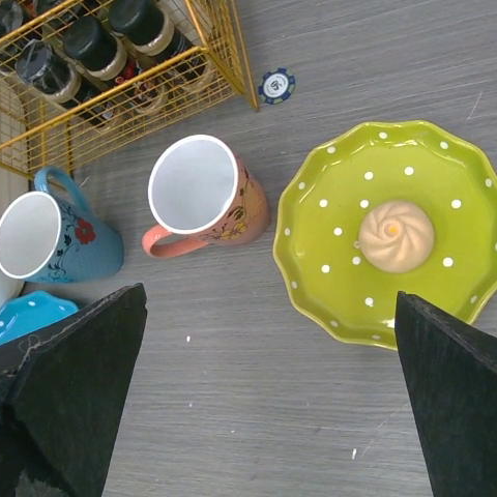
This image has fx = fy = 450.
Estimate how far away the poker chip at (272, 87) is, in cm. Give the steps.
True size ≈ 4.0 cm
Edges: (259, 94), (294, 77)
Size in pixels = √((294 − 259)² + (94 − 77)²) = 39 px
Distance = focal length × true size / size in pixels = 450 × 4.0 / 39 = 46.2 cm
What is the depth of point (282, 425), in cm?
39.2
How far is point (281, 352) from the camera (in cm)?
40.5
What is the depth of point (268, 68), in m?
0.47
